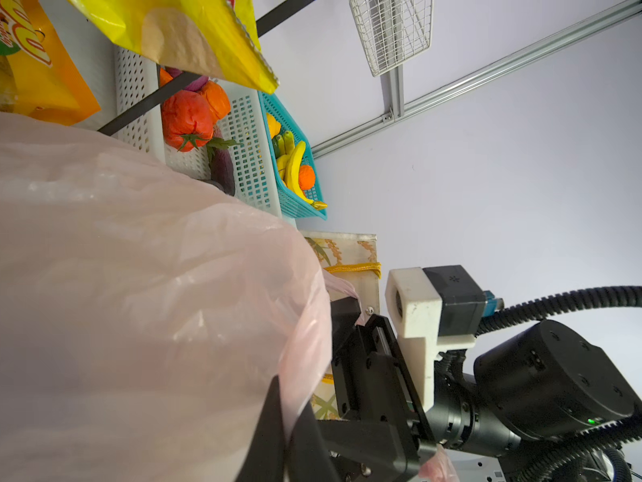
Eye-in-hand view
1. Of the spot at (274, 101) and the spot at (452, 393), which one is farther from the camera?
Options: the spot at (274, 101) | the spot at (452, 393)
the spot at (274, 101)
2. distance from camera to the spot at (214, 177)?
Options: 2000 mm | 948 mm | 449 mm
449 mm
3. the camera and the spot at (567, 266) less than 500 mm apart?
Options: Yes | No
No
4. Could you estimate how far the spot at (346, 62) is from the camera?
Options: 624 mm | 1100 mm | 3415 mm | 1938 mm
624 mm
5. I want to know how far the spot at (471, 249) is from the camera.
Options: 485 mm | 789 mm | 1282 mm | 2084 mm
789 mm
6. Range to the spot at (445, 33)?
Options: 437 mm | 301 mm | 633 mm
633 mm
7. Roughly how far is the spot at (274, 101) from the spot at (471, 249) in the actual scene?
Options: 635 mm | 1023 mm
635 mm
